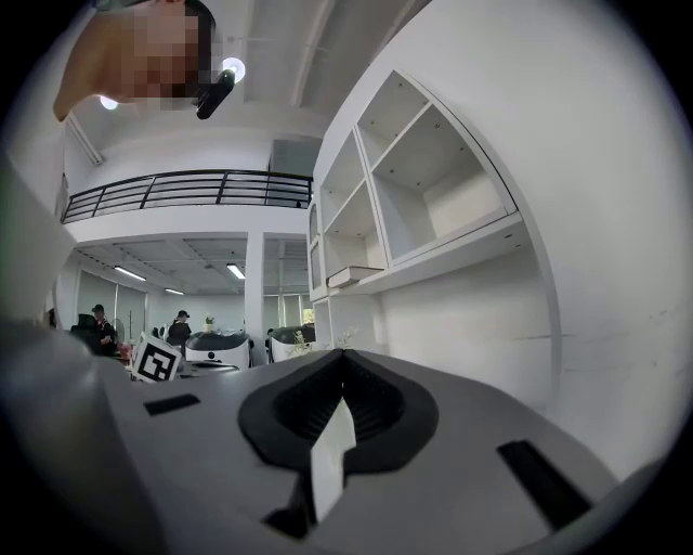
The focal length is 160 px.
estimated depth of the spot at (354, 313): 0.752 metres
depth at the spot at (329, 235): 0.795 metres
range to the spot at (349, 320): 0.732 metres
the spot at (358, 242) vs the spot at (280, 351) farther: the spot at (280, 351)
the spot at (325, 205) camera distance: 0.828 metres
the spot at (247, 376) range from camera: 0.066 metres
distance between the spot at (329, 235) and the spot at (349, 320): 0.418 metres
